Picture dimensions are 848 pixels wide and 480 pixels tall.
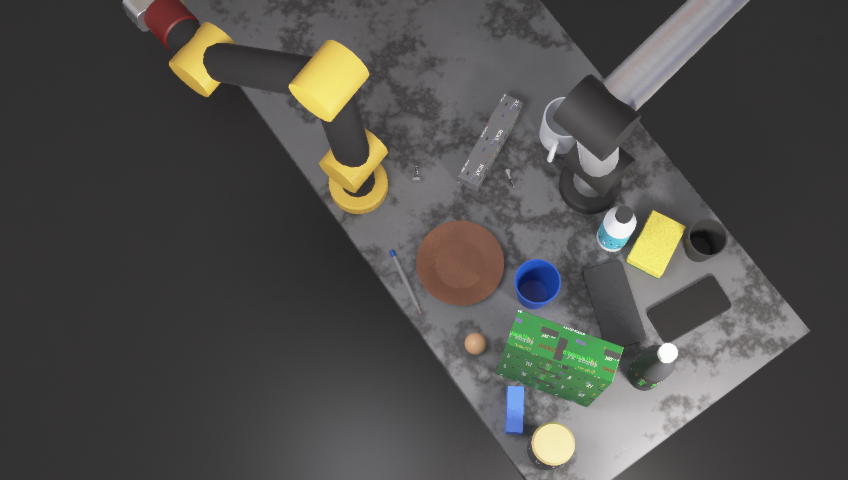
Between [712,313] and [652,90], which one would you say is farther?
[712,313]

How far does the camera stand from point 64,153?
10.475 ft

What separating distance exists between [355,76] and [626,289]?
716mm

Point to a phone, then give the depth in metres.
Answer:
[689,309], 2.153 metres

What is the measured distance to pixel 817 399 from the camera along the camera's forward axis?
300.1 cm

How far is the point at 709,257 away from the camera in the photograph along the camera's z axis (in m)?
2.118

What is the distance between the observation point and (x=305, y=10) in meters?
2.329

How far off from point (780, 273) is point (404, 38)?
134.8 centimetres

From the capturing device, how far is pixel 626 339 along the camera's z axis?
7.015ft

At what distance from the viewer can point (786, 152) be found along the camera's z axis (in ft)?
10.441

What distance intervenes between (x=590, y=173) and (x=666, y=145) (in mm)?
1221

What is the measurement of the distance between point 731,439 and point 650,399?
0.961 meters

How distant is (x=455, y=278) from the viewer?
2.175 metres

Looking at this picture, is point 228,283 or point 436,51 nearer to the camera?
point 436,51

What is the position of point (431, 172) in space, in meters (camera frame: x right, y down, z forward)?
(0.014, -0.130, 2.236)

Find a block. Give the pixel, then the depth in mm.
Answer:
(514,410), 2071 mm

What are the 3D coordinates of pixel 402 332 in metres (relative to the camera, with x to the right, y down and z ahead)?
(-0.056, 0.243, 3.054)

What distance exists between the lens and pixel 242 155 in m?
3.188

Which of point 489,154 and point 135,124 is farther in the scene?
point 135,124
